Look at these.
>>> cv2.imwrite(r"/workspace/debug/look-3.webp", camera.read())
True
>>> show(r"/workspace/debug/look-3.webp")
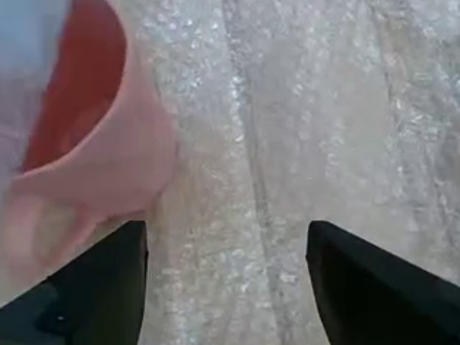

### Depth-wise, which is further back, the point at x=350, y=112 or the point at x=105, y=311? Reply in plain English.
I think the point at x=350, y=112.

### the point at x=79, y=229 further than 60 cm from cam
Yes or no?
No.

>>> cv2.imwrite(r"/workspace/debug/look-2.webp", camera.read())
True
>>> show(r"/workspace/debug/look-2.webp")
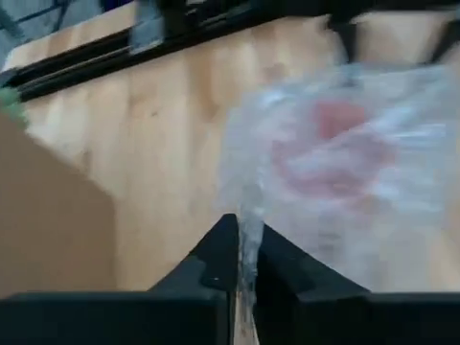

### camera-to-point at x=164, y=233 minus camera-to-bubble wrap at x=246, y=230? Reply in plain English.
The point at x=164, y=233 is farther by 24.6 cm.

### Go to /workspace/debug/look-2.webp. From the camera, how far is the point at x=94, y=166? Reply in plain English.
Estimated at 41.7 cm.

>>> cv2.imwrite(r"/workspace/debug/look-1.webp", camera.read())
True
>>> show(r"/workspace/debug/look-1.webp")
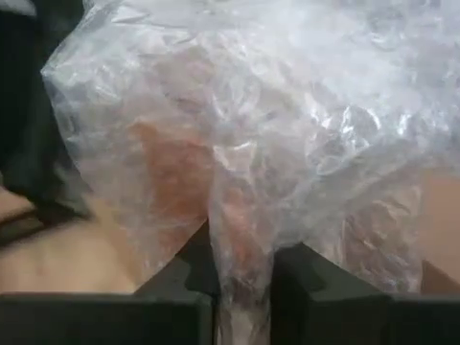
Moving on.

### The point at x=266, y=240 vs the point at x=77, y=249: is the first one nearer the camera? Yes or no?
Yes.

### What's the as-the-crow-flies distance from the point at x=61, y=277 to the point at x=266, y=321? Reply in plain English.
My estimate is 60.6 cm.

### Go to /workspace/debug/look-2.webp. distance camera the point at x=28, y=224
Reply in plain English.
22.1 cm or so.

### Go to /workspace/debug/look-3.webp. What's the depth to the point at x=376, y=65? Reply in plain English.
Its depth is about 26.1 cm.

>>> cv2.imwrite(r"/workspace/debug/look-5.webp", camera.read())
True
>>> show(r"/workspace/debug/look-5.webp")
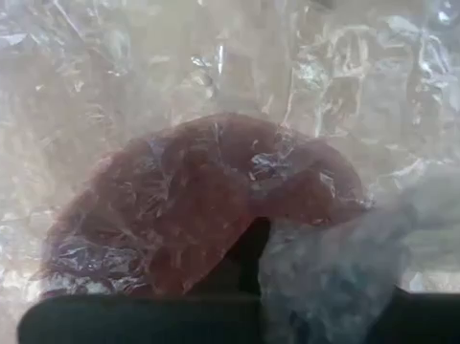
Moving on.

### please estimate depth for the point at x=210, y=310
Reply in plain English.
Its depth is about 3.4 cm.

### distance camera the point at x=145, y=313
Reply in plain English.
Around 3.4 cm.

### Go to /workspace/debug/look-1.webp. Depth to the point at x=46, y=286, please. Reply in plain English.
54.8 cm.

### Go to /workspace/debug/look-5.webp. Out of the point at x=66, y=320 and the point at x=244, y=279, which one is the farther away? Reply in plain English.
The more distant is the point at x=244, y=279.

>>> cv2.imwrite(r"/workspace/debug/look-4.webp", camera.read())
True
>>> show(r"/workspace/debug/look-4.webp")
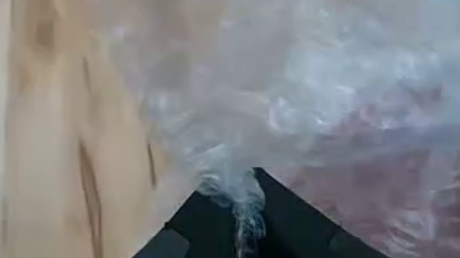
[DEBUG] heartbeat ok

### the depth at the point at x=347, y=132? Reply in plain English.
Close to 22.8 cm.

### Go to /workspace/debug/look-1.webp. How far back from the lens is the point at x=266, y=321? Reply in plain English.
Somewhere near 8.1 cm.

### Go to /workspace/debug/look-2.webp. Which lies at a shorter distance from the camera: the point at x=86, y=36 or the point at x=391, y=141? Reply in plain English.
The nearer one is the point at x=391, y=141.

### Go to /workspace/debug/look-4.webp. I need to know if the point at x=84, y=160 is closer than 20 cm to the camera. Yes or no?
No.

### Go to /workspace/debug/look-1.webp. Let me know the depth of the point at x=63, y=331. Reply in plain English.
3.3 cm, roughly.

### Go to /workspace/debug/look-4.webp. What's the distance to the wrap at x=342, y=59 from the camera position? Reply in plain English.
Close to 24.4 cm.

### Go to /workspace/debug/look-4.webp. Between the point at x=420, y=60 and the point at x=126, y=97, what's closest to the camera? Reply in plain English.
the point at x=420, y=60

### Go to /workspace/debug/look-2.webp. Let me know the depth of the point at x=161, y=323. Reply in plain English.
I'd estimate 3.5 cm.

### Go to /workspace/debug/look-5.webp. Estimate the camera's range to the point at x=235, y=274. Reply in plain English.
Its depth is about 6.3 cm.

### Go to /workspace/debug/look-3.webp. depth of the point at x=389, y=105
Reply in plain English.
It's 25.2 cm away.

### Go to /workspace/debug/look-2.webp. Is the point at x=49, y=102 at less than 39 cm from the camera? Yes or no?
No.

